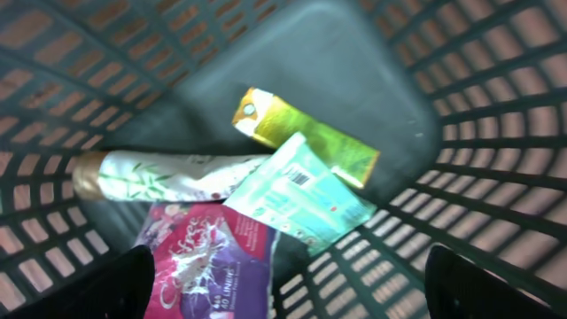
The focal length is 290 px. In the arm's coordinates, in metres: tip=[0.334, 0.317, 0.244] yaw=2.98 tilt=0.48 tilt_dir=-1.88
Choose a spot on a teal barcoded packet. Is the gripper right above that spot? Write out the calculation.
Teal barcoded packet: at (301, 199)
Going straight down, the gripper lands at: (270, 200)
Offset right in the picture ≈ 0.029 m
Offset up in the picture ≈ 0.000 m
Picture right, in the arm's axes = (cos(yaw), sin(yaw)) = (cos(2.98), sin(2.98)) = (-0.987, 0.161)
Picture up, in the arm's axes = (-sin(yaw), cos(yaw)) = (-0.161, -0.987)
Move = offset right × picture right + offset up × picture up = 0.029 × (-0.987, 0.161) + 0.000 × (-0.161, -0.987) = (-0.029, 0.005) m
Target = tip + move = (0.334, 0.317) + (-0.029, 0.005) = (0.305, 0.322) m
Length of the move = √((-0.029)² + 0.005²) = 0.029 m
Lined up (within 0.02 m)? 0.029 ≥ 0.02, so no
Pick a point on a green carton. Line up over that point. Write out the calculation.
Green carton: at (341, 150)
Going straight down, the gripper lands at: (270, 200)
Offset right in the picture ≈ 0.068 m
Offset up in the picture ≈ 0.047 m
Picture right, in the arm's axes = (cos(yaw), sin(yaw)) = (cos(2.98), sin(2.98)) = (-0.987, 0.161)
Picture up, in the arm's axes = (-sin(yaw), cos(yaw)) = (-0.161, -0.987)
Move = offset right × picture right + offset up × picture up = 0.068 × (-0.987, 0.161) + 0.047 × (-0.161, -0.987) = (-0.075, -0.035) m
Target = tip + move = (0.334, 0.317) + (-0.075, -0.035) = (0.259, 0.282) m
Length of the move = √((-0.075)² + (-0.035)²) = 0.083 m
Already lined up (within 0.02 m)? 0.083 ≥ 0.02, so no
